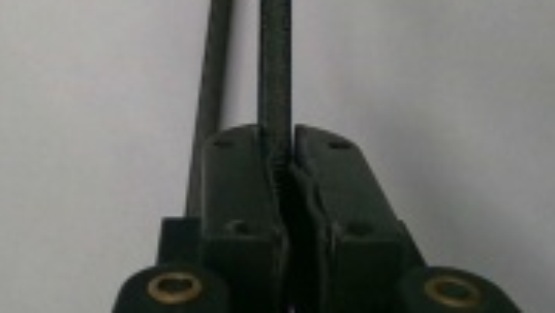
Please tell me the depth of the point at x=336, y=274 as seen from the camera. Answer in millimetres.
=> 75 mm
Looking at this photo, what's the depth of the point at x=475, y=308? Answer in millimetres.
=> 70 mm
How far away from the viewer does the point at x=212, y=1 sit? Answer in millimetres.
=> 155 mm
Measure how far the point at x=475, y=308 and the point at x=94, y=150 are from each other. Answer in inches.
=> 4.1 in
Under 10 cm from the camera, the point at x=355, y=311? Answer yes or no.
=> yes
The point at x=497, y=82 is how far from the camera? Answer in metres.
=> 0.150 m
